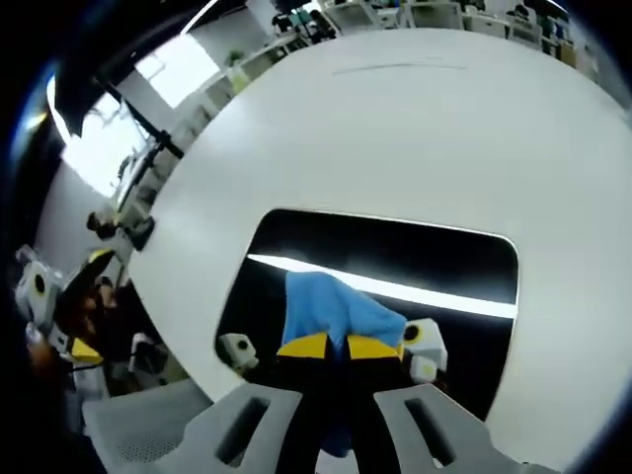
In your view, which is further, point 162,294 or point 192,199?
point 192,199

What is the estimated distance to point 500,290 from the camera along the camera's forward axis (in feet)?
0.321

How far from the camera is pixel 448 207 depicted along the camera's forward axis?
143 mm

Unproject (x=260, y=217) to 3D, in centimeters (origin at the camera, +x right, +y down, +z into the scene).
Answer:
(-7.1, -2.5, 21.7)

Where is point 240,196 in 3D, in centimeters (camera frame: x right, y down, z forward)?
(-11.2, -5.9, 25.3)

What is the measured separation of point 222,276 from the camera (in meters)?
0.203

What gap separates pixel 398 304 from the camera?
0.124 meters

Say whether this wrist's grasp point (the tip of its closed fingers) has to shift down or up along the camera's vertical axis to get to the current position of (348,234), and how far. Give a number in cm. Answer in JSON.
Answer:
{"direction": "up", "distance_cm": 6.1}

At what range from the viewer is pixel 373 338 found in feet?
0.341

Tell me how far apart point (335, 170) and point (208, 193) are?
0.224 meters

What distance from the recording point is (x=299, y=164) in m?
0.233

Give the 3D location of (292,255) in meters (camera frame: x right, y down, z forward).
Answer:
(-0.028, 0.012, 0.173)

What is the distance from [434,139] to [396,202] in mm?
92

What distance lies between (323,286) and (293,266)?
5.1 centimetres

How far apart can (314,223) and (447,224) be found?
0.109 m

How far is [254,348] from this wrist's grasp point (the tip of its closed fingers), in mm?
81

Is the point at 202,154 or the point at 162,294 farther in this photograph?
the point at 202,154

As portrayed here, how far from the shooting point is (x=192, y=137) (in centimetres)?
349.0

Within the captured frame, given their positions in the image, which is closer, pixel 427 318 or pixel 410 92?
pixel 427 318

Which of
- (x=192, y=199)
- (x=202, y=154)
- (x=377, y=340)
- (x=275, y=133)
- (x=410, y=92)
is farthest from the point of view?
(x=202, y=154)

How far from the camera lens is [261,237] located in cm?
19.7

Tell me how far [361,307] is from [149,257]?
446 millimetres

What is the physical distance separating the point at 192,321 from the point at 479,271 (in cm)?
28.3

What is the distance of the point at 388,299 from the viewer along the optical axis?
0.421 feet

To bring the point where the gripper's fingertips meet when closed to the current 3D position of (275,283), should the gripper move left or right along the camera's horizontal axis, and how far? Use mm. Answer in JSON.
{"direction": "left", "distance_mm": 54}

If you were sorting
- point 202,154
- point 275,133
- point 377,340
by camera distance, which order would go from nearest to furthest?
point 377,340, point 275,133, point 202,154

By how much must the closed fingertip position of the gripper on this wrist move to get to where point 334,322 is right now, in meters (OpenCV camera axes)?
(-0.007, -0.011, -0.021)
